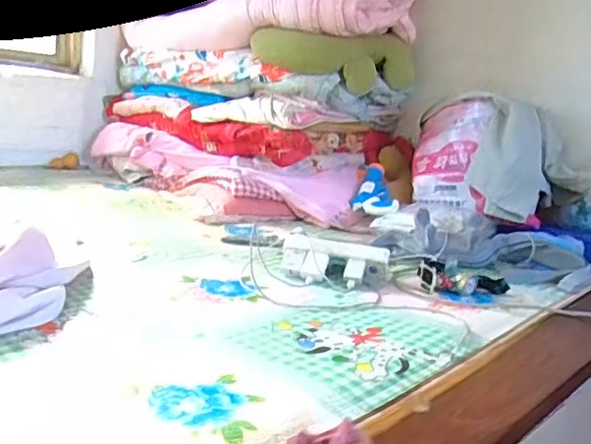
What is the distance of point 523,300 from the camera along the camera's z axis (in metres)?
1.16

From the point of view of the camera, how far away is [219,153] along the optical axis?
75.06 inches

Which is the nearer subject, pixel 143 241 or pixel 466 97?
pixel 143 241

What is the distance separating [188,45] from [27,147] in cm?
68.2

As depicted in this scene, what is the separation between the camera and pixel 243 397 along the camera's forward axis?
0.69 metres

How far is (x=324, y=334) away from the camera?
92.6 centimetres

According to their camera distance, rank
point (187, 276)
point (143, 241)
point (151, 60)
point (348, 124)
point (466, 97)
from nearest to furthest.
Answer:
point (187, 276), point (143, 241), point (466, 97), point (348, 124), point (151, 60)

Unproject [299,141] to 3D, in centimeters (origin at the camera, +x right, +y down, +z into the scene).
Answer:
(1.3, -23.4, 171.5)

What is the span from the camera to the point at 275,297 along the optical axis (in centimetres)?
108.4

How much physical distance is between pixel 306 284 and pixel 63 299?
0.47 metres

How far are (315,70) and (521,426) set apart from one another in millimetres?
1209

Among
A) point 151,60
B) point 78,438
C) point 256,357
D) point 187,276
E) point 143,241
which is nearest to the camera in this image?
point 78,438

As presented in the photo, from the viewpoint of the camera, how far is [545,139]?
5.227 ft

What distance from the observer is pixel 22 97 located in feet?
6.63

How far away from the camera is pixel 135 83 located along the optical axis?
212.6 centimetres

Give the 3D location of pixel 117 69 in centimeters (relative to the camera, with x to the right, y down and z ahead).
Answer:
(-67.3, -57.7, 221.5)

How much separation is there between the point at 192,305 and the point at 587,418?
766mm

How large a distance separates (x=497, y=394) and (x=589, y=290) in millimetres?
657

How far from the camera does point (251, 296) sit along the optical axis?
3.551 feet

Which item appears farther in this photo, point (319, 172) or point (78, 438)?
point (319, 172)

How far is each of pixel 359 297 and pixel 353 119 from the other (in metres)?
0.82

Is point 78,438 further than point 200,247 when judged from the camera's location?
No

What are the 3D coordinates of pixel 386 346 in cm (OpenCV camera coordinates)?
(13.7, 18.7, 88.5)
